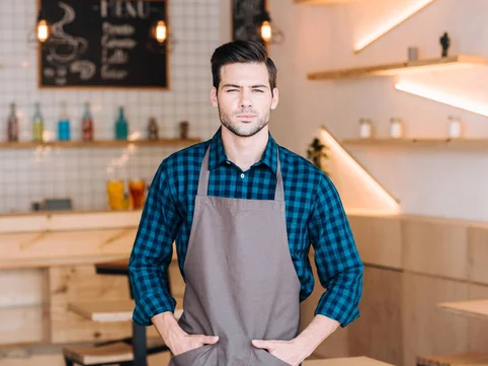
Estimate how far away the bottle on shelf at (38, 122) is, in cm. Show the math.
Opposite edges: (38, 102), (37, 141)
Physical size ≈ 28.7 cm
Apparent size = sqrt((38 - 37)^2 + (141 - 102)^2) = 39 px
Focal length ≈ 970 px
Depth = focal length * physical size / apparent size = 970 * 28.7 / 39 = 713.8 cm
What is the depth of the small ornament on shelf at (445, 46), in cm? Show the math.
Opposite edges: (444, 31), (444, 57)
Physical size ≈ 13.4 cm
Apparent size = 57 - 31 = 26 px
Depth = focal length * physical size / apparent size = 970 * 13.4 / 26 = 499.9 cm
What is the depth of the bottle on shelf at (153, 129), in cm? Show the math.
Opposite edges: (152, 116), (153, 140)
Physical size ≈ 18.2 cm
Apparent size = sqrt((153 - 152)^2 + (140 - 116)^2) = 24 px
Depth = focal length * physical size / apparent size = 970 * 18.2 / 24 = 735.6 cm
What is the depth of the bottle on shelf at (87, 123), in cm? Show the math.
Opposite edges: (87, 102), (87, 141)
Physical size ≈ 28.8 cm
Apparent size = 141 - 102 = 39 px
Depth = focal length * physical size / apparent size = 970 * 28.8 / 39 = 716.3 cm
